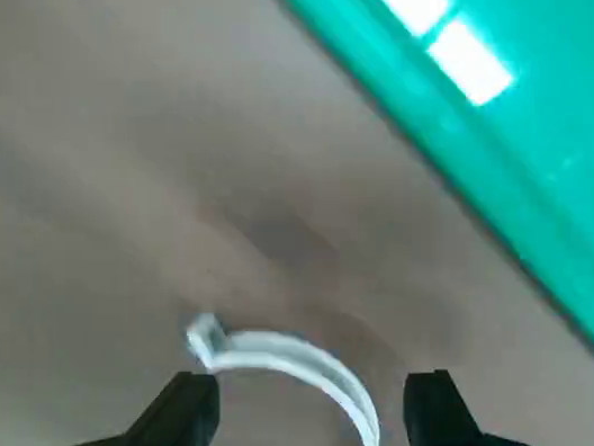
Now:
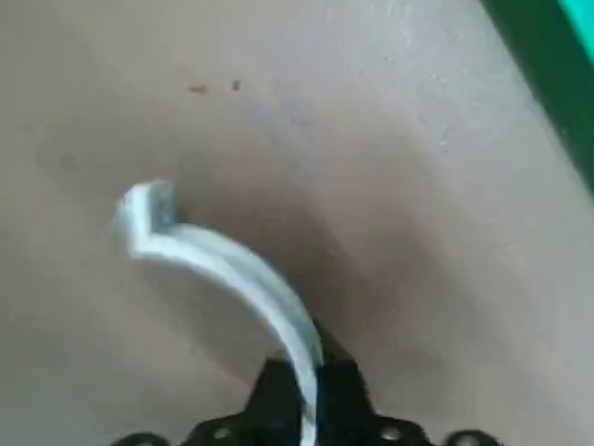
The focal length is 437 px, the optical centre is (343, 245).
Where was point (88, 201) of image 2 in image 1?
[141, 302]
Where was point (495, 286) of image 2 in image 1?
[442, 327]
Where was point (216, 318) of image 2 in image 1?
[244, 371]
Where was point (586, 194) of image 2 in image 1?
[498, 255]
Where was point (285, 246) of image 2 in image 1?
[283, 317]
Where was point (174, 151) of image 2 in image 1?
[195, 263]
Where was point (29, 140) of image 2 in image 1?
[96, 267]
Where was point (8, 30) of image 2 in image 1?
[71, 199]
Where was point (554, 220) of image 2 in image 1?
[477, 276]
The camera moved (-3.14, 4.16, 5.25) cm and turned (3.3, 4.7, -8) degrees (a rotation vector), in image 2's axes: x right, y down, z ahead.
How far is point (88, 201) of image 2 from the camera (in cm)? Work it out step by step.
Same point in image 1: (141, 302)
Lens distortion: small
Corrected for the turn = (141, 302) rotated by (-3.3, -4.7, 8) degrees = (86, 298)
Disparity in y = 298 - 201 = 97 px
Pixels from centre = 298 - 245 = 53 px
Depth = (focal length × move down - pixels from centre × move ahead) / disparity = (437 × 4.16 - 53 × 5.25) / 97 = (1817.92 - 278.25) / 97 = 1539.67 / 97 = 15.9 cm
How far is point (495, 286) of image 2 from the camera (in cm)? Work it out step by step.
Same point in image 1: (442, 327)
Lens distortion: small
Corrected for the turn = (442, 327) rotated by (-3.3, -4.7, 8) degrees = (392, 363)
Disparity in x = 392 - 495 = -103 px
Pixels from centre = 392 - 343 = 49 px
Depth = (focal length × move right - pixels from centre × move ahead) / disparity = (437 × (-3.14) - 49 × 5.25) / (-103) = (-1372.18 - 257.25) / (-103) = -1629.43 / (-103) = 15.8 cm
